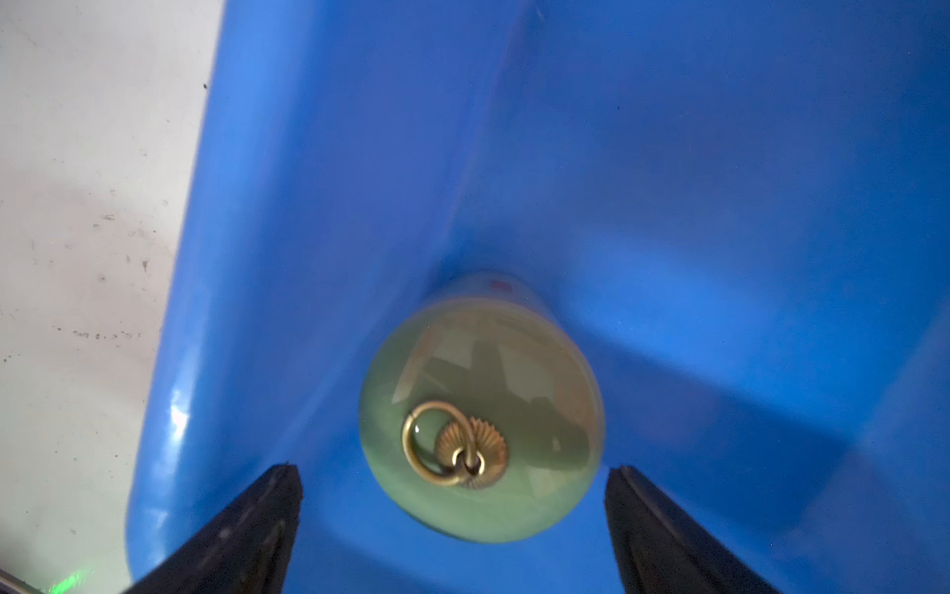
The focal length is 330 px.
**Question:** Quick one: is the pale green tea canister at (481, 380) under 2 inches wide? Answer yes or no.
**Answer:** no

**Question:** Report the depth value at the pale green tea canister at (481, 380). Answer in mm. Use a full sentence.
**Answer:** Seen from the camera, the pale green tea canister at (481, 380) lies at a depth of 96 millimeters.

